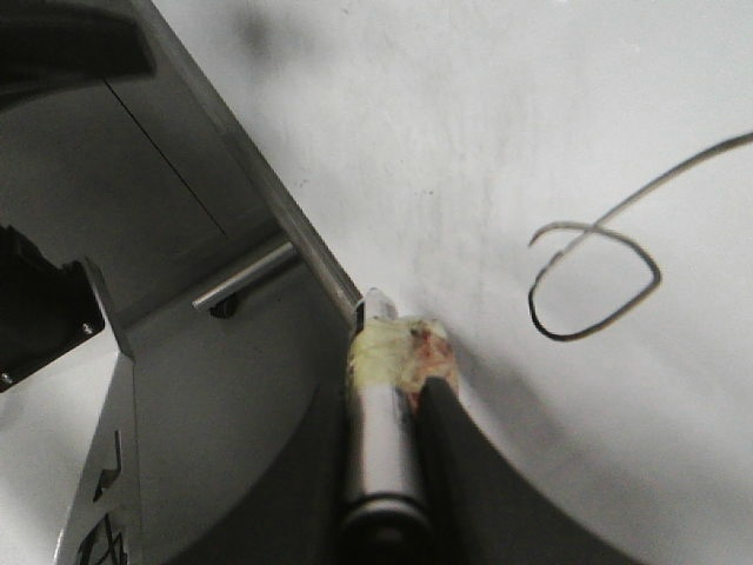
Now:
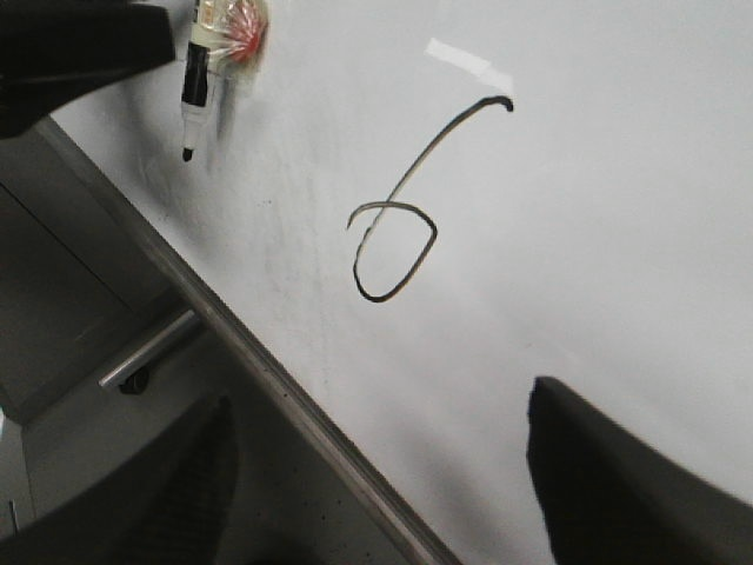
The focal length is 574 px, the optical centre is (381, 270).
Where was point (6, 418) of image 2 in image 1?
[119, 353]
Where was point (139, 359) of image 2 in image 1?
[230, 286]
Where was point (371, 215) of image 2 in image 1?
[566, 237]
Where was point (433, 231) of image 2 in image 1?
[655, 277]
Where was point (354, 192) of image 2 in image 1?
[548, 205]
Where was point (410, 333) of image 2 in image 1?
[594, 387]
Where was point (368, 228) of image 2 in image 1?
[559, 252]
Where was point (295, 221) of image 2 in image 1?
[461, 222]
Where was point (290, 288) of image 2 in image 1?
[440, 294]
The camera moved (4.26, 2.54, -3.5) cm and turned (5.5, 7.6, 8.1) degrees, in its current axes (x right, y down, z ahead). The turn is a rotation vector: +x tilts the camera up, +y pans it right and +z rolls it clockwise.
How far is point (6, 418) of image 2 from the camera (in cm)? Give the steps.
In image 1: (119, 353)
Lens distortion: small
Corrected for the turn = (119, 353) rotated by (-5.5, -7.6, -8.1) degrees = (34, 464)
Parallax in y = 464 - 418 = 46 px
Pixels from centre = 464 - 270 = 194 px
Depth = (focal length · move down - pixels from centre · move ahead) / parallax = (574 · 2.54 - 194 · (-3.5)) / 46 = (1457.96 - (-679)) / 46 = 2136.96 / 46 = 46.5 cm
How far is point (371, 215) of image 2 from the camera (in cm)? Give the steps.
In image 1: (566, 237)
Lens distortion: small
Corrected for the turn = (566, 237) rotated by (-5.5, -7.6, -8.1) degrees = (482, 273)
Parallax in x = 482 - 371 = 111 px
Pixels from centre = 482 - 381 = 101 px
Depth = (focal length · move right - pixels from centre · move ahead) / parallax = (574 · 4.26 - 101 · (-3.5)) / 111 = (2445.24 - (-353.5)) / 111 = 2798.74 / 111 = 25.2 cm
